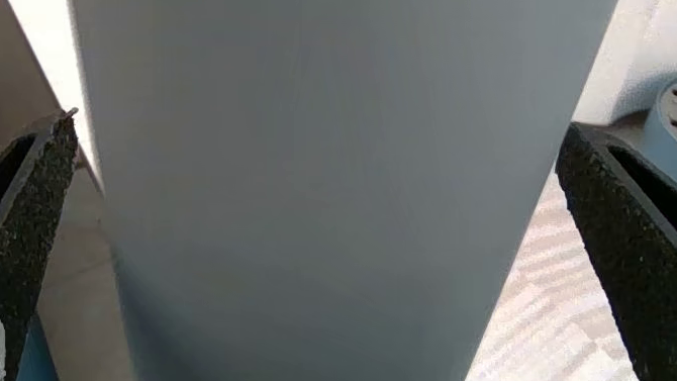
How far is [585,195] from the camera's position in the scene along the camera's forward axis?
0.398 ft

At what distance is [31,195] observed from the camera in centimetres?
10.3

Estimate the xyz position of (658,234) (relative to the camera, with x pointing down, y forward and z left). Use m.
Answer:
(0.006, 0.100, -0.045)

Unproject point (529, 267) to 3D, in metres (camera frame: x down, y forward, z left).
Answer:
(0.043, 0.396, -0.107)

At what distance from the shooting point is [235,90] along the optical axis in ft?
0.230

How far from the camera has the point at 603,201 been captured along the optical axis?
11.5 cm

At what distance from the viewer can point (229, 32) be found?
6.6 centimetres

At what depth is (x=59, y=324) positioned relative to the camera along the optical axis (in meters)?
1.190

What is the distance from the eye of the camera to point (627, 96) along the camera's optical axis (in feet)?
1.507

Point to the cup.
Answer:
(316, 19)

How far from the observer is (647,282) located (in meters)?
0.103
